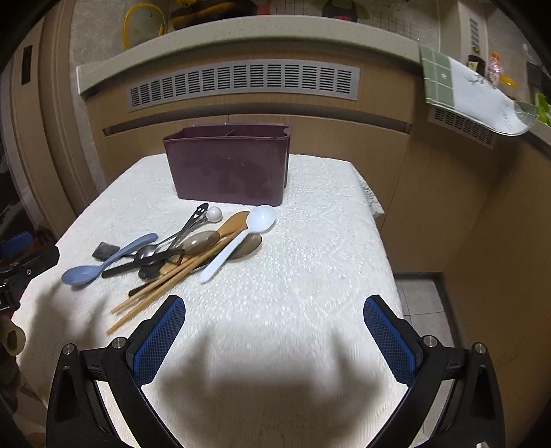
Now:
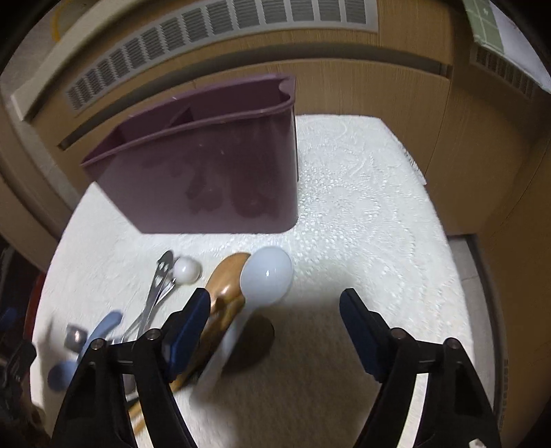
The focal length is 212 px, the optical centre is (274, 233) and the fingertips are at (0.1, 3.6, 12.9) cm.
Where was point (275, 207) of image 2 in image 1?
[270, 192]
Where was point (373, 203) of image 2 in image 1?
[328, 201]
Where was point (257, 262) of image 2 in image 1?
[257, 212]
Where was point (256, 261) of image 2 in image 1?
[256, 212]
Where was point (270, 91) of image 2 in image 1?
[278, 132]
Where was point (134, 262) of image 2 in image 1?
[173, 212]
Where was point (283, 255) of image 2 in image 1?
[272, 211]
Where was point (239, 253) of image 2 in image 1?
[245, 211]
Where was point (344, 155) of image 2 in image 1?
[317, 178]
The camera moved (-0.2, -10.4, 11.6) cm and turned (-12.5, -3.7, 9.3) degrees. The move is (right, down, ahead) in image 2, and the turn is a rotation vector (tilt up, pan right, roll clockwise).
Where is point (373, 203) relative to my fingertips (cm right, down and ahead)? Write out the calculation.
Same point in image 1: (328, 201)
Lens distortion: small
With the camera's turn undone = (328, 201) rotated by (12.5, 3.7, -9.3) degrees = (336, 140)
Shift in y = 140 - 203 = -63 px
Pixels from centre = 140 - 233 = -93 px
Depth = (focal length × move down - pixels from centre × move ahead) / shift = (212 × (-10.4) - (-93) × 11.6) / (-63) = (-2204.8 - (-1078.8)) / (-63) = -1126 / (-63) = 17.9 cm
Right of the camera ≈ 9.2 cm
Down from the camera ≈ -2.8 cm
Offset = (right, down, depth) - fingertips = (9.2, -2.8, 17.9) - (0.1, 3.6, 12.9) = (9.1, -6.4, 5.0) cm
Between the fingers? no
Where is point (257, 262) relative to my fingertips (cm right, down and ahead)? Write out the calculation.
Same point in image 1: (257, 212)
Lens distortion: small
With the camera's turn undone = (257, 212) rotated by (12.5, 3.7, -9.3) degrees = (263, 166)
Shift in y = 166 - 262 = -96 px
Pixels from centre = 166 - 233 = -67 px
Depth = (focal length × move down - pixels from centre × move ahead) / shift = (212 × (-10.4) - (-67) × 11.6) / (-96) = (-2204.8 - (-777.2)) / (-96) = -1427.6 / (-96) = 14.9 cm
Right of the camera = (x - centre x) × depth / focal length = (257 - 274) × 14.9 / 212 = -1.2 cm
Down from the camera = (y - centre y) × depth / focal length = (262 - 233) × 14.9 / 212 = 2.0 cm
Offset = (right, down, depth) - fingertips = (-1.2, 2.0, 14.9) - (0.1, 3.6, 12.9) = (-1.3, -1.6, 2.0) cm
Between the fingers? no
